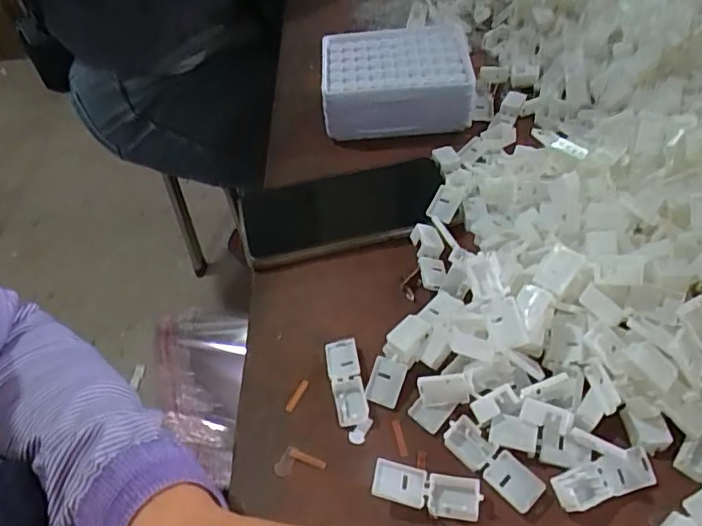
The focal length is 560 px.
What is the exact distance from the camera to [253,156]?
2.876 feet

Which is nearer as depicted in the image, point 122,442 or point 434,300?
point 122,442

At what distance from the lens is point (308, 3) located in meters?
0.779

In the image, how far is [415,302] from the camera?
386 millimetres

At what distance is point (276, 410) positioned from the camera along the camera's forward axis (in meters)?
0.335

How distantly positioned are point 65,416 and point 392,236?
248 millimetres

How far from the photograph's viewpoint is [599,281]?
0.324m

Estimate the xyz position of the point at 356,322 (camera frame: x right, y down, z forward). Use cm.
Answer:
(0.4, 4.0, 37.8)

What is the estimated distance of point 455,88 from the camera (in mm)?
483

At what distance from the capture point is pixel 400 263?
0.408m

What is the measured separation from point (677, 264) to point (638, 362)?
0.064 metres

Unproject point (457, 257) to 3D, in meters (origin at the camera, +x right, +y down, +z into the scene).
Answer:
(0.075, -0.004, 0.391)

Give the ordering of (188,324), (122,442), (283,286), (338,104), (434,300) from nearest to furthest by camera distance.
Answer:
(122,442) < (434,300) < (283,286) < (338,104) < (188,324)

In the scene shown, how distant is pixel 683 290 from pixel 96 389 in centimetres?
32.5

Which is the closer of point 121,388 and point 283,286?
point 121,388

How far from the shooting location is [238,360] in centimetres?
85.7

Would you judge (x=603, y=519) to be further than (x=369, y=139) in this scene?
No

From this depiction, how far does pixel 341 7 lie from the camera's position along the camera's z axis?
27.44 inches

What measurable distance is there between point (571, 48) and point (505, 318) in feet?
1.190

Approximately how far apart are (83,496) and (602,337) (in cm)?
27.1

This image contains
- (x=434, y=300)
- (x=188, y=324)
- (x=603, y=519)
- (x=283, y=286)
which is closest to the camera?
(x=603, y=519)

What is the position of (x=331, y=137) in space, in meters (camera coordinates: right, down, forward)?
(-0.018, -0.116, 0.515)

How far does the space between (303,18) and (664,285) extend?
1.928ft
